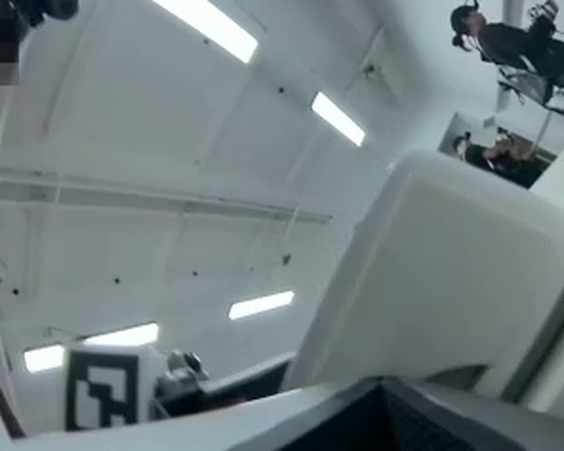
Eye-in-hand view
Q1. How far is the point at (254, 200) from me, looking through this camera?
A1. 152.0 inches

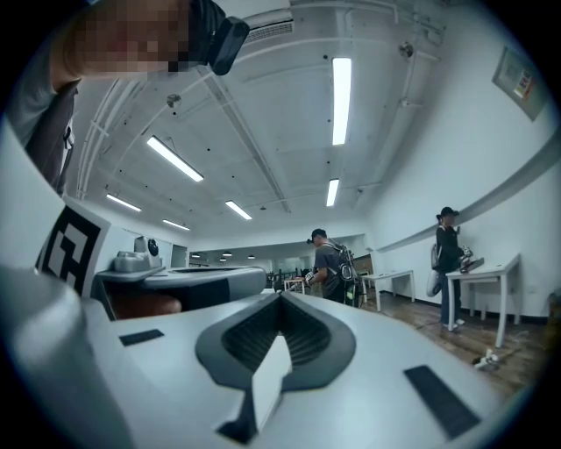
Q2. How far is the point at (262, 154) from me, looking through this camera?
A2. 100.5 inches

